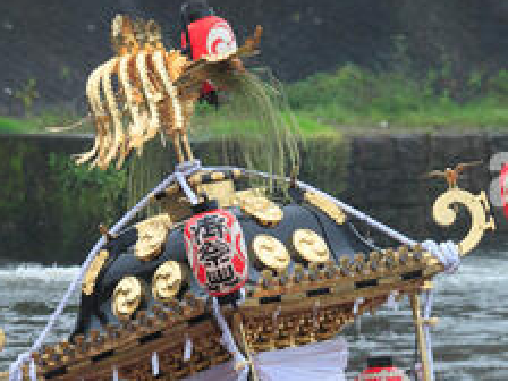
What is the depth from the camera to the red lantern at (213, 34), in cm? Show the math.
Opposite edges: (181, 38), (236, 38)
Actual size across the line of sight: about 27.9 cm
Apparent size = 236 - 181 = 55 px
Focal length: about 3240 px
Distance from the camera = focal length * actual size / apparent size = 3240 * 27.9 / 55 = 1643.6 cm
